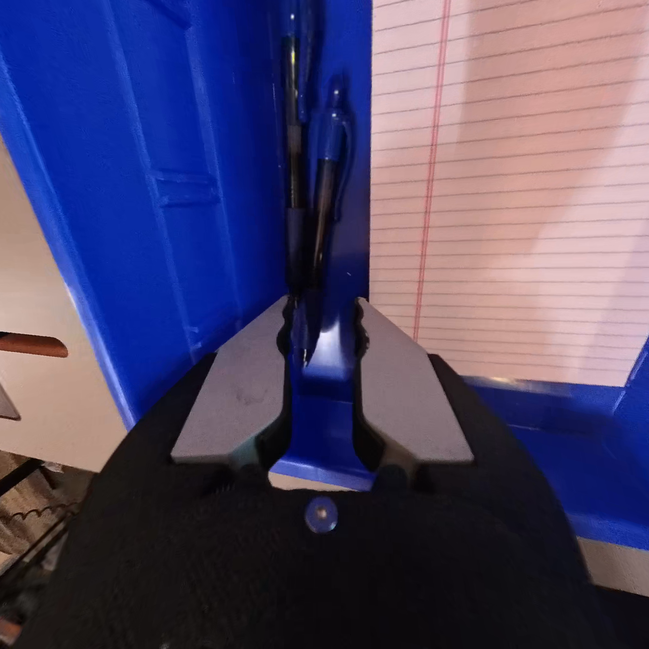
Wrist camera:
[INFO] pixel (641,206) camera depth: 0.107 metres
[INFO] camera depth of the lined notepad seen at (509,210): 0.118 metres
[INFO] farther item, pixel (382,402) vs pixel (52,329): pixel (52,329)
